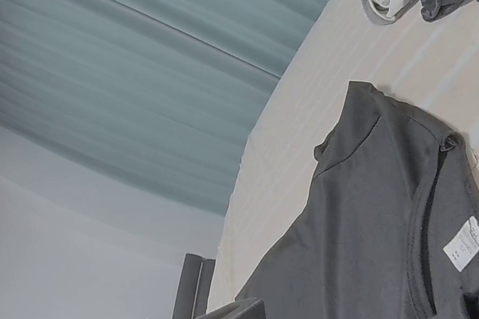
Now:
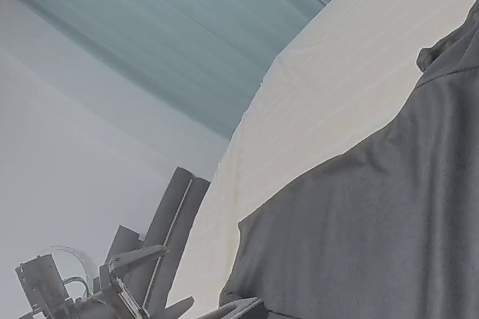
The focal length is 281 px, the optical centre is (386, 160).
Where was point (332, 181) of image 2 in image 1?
[281, 257]
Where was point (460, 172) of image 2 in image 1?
[335, 245]
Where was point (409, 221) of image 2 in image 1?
[315, 282]
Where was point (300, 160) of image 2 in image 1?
[266, 241]
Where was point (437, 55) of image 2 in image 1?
[323, 150]
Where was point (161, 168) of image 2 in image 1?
[173, 259]
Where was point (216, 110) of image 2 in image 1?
[213, 193]
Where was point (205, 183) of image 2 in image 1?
[213, 263]
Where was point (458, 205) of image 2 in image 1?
[334, 268]
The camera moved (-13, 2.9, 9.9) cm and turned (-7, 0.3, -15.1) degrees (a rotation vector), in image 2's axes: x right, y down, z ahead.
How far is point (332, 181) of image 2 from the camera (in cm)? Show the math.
In image 1: (281, 257)
Lens distortion: too large to triangulate
Estimated depth ≈ 32.7 cm
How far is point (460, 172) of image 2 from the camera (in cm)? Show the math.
In image 1: (335, 245)
Lens distortion: small
Without the rotation = (335, 245) rotated by (7, -0.3, 15.1) degrees = (319, 193)
Disparity in x = 319 − 460 = -141 px
Pixels from centre = 319 − 386 = -67 px
Depth = (focal length × move right − pixels from centre × move ahead) ÷ disparity = (281 × (-13) − (-67) × 9.9) ÷ (-141) = (-3653 − (-663.3)) ÷ (-141) = -2989.7 ÷ (-141) = 21.2 cm
